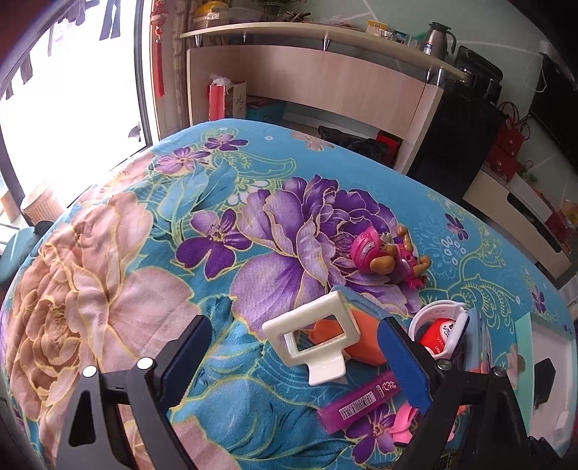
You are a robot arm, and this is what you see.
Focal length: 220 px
Query: is the camera less than 90 millimeters away from the spot at [250, 231]
Result: nope
Query: For this image, determine the depth of the spot at [444, 105].
Result: 689 millimeters, roughly.
Query: Let me know the depth of the spot at [209, 233].
Result: Roughly 191 millimeters from the viewpoint.
Query: Note to self: check how much farther the spot at [430, 192] is from the camera than the spot at [139, 179].
Result: I'd say 75 millimeters.
Query: Based on this photo, what's the distance between the spot at [275, 314] and the spot at [430, 192]?
Result: approx 304 millimeters
Query: How far does the spot at [209, 233] sit from the spot at [139, 179]?
Result: Best guess: 144 millimeters.
Query: Estimate the distance from the camera to the spot at [275, 314].
Result: Roughly 158 millimeters.
Query: Taking depth into account, what's the distance between the spot at [444, 105] and the spot at [369, 389]?
Result: Around 1192 millimeters.
